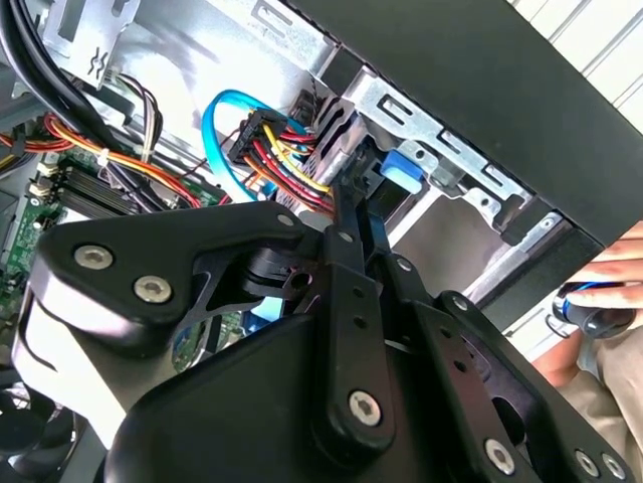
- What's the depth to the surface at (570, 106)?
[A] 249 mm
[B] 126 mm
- B
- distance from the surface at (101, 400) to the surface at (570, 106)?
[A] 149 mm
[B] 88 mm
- A
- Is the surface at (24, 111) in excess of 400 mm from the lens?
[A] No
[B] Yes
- A
